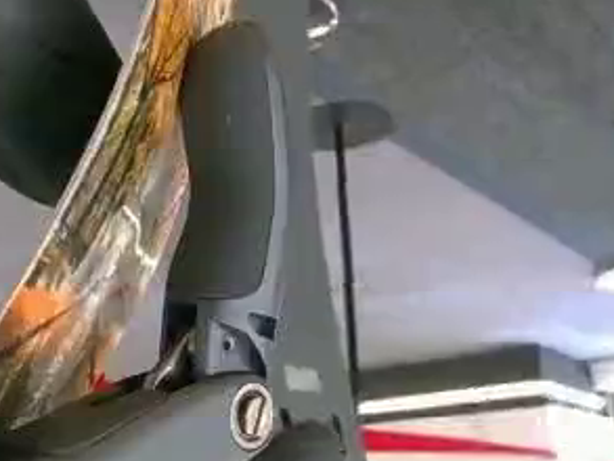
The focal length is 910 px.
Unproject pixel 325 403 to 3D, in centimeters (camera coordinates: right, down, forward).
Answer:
(1.8, 20.9, 111.8)

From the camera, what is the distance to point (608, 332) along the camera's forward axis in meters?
5.100

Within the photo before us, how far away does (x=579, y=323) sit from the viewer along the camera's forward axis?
4.966 metres

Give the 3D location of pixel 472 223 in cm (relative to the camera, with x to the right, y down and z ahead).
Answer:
(56.4, -2.6, 334.6)

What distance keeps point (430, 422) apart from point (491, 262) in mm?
2059

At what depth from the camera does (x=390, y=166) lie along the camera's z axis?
2.788 metres

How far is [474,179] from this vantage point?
293.2 cm

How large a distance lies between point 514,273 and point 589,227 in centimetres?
61.3

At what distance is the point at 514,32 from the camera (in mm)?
2097

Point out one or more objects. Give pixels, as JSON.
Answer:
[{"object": "card", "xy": [116, 185]}]

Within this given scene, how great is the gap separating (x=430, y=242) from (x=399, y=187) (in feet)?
2.006

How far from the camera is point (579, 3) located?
2007 millimetres

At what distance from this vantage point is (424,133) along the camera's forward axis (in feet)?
8.478

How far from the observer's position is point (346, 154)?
2.673 meters
